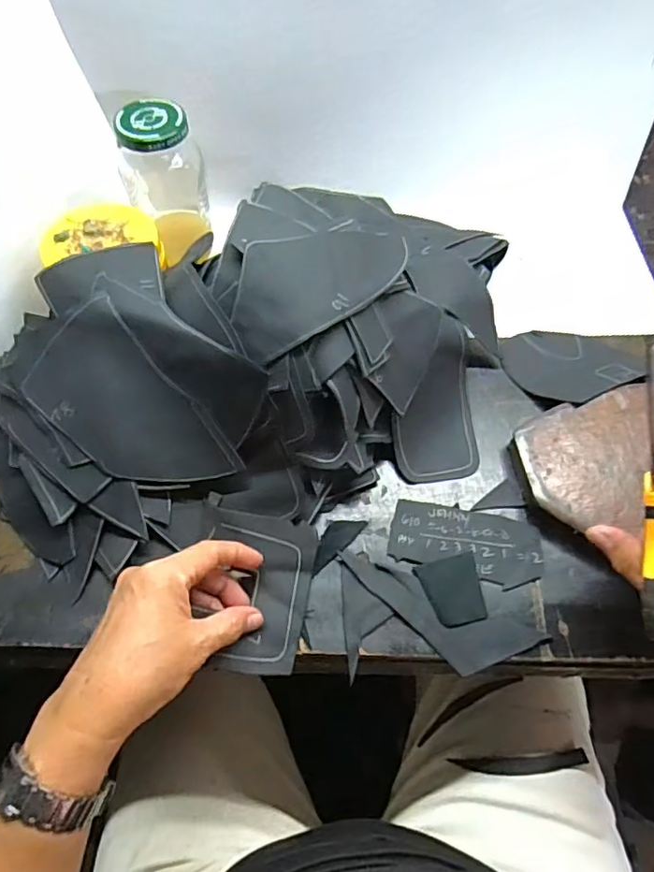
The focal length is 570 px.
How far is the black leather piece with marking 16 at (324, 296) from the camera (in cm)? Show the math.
Edges: (236, 330), (400, 236)
Real size: about 13.6 cm
Apparent size = sqrt((400 - 236)^2 + (330 - 236)^2) = 189 px
Distance = focal length * real size / apparent size = 570 * 13.6 / 189 = 41.0 cm
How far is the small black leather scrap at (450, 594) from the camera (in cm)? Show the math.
Edges: (442, 558), (459, 626)
Real size: about 5.0 cm
Apparent size = sqrt((459 - 442)^2 + (626 - 558)^2) = 70 px
Distance = focal length * real size / apparent size = 570 * 5.0 / 70 = 40.7 cm
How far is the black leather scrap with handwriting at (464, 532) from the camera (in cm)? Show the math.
Edges: (390, 522), (543, 565)
Real size: about 11.9 cm
Apparent size = sqrt((543 - 390)^2 + (565 - 522)^2) = 159 px
Distance = focal length * real size / apparent size = 570 * 11.9 / 159 = 42.7 cm
